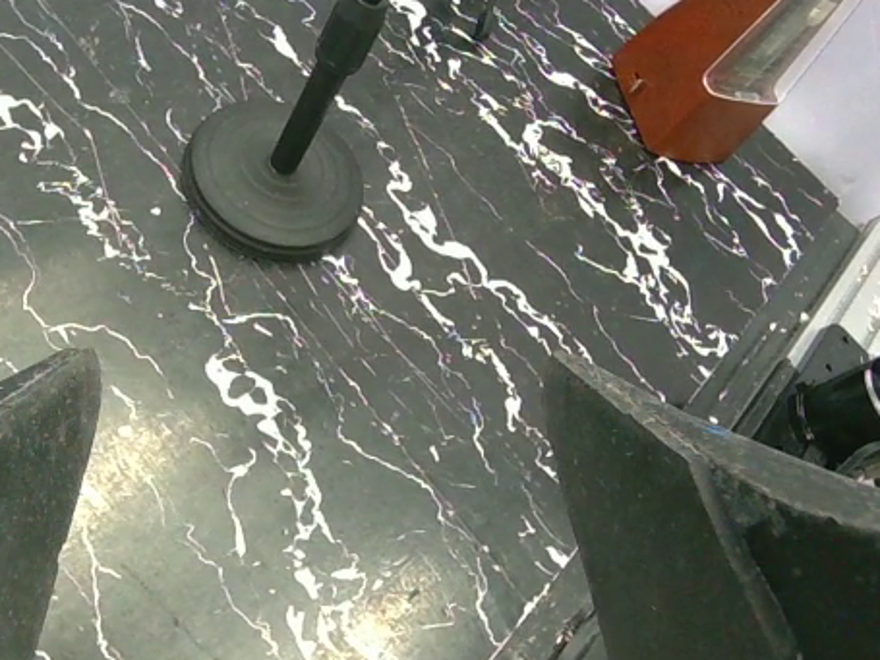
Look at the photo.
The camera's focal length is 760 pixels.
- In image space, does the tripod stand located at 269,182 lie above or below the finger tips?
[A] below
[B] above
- B
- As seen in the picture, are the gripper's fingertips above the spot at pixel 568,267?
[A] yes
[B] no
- B
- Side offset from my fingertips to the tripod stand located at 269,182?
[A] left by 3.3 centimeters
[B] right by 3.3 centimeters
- A
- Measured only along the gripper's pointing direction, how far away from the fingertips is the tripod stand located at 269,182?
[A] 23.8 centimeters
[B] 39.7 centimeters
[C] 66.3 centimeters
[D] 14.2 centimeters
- A
